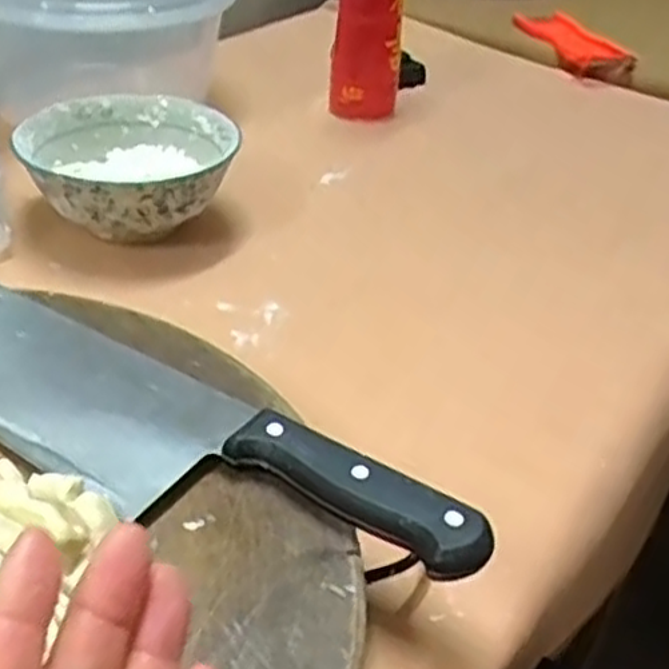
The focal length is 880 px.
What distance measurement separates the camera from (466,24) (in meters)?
1.077

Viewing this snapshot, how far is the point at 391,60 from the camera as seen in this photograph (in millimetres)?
781

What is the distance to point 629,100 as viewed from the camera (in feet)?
2.960

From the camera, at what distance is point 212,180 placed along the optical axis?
22.33 inches

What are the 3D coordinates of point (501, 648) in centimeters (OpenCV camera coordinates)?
(6.7, 12.6, 36.1)

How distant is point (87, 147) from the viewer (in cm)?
63.8

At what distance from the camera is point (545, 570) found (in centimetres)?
39.9

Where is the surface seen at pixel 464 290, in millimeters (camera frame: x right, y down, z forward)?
(115, -39, 786)

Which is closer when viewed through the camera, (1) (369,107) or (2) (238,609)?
(2) (238,609)

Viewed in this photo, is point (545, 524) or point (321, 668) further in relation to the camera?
point (545, 524)

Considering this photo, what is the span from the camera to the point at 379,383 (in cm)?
47.9

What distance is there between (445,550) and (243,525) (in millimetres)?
81

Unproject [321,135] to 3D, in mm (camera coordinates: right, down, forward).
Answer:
(-12, -175, 770)

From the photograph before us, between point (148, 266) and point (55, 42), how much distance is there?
25.4cm

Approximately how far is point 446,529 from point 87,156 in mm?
431

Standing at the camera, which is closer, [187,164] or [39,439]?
[39,439]

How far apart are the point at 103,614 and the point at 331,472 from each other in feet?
0.482

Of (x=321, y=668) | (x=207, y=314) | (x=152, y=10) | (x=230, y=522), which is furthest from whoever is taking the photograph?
(x=152, y=10)

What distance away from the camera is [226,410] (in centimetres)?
38.9

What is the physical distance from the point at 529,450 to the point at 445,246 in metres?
0.317

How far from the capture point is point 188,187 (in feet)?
1.811

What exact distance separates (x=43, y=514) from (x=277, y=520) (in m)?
0.096

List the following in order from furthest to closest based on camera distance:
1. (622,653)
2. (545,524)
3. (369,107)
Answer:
(622,653) → (369,107) → (545,524)
